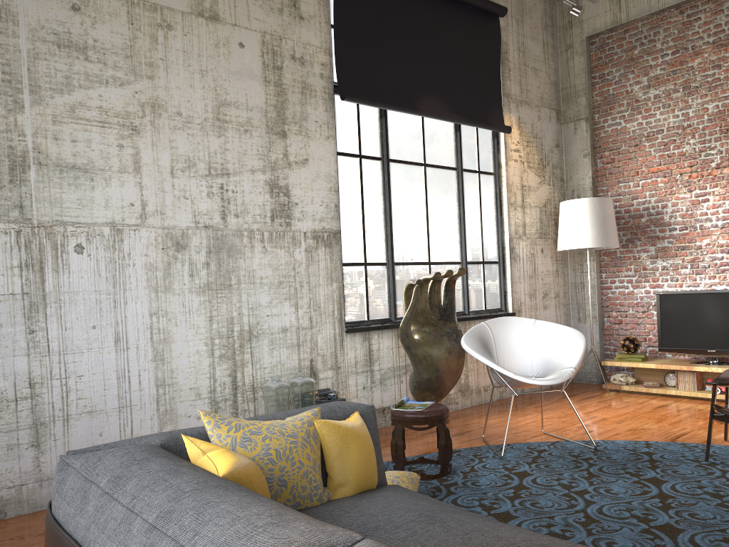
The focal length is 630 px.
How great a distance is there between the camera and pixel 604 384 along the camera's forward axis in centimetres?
738

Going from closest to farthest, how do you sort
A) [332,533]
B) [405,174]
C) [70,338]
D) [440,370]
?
[332,533], [70,338], [440,370], [405,174]

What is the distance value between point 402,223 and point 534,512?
3.47 m

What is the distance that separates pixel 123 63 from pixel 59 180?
992 mm

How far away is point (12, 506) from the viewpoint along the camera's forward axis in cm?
398

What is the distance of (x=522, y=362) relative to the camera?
538 cm

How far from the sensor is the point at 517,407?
6720mm

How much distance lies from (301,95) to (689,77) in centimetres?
453

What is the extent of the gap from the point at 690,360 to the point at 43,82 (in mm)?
6865

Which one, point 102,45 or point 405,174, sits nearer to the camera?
point 102,45

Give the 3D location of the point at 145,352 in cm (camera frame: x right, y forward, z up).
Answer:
(-158, 455, -43)

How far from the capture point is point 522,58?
7646 mm

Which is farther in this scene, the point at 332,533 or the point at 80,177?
the point at 80,177

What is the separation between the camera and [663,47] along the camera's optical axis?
728cm

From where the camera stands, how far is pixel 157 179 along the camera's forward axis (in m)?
4.65

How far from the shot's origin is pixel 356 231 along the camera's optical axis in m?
6.01

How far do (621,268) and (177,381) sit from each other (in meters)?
5.57

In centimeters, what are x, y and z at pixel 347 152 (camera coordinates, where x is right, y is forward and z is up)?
(-16, 596, 134)

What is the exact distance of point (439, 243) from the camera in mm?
6763

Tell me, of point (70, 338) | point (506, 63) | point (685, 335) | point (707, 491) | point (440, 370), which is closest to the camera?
point (707, 491)

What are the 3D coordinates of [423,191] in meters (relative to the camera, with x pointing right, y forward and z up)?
(0.62, 6.62, 1.08)

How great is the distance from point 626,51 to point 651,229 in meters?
2.17
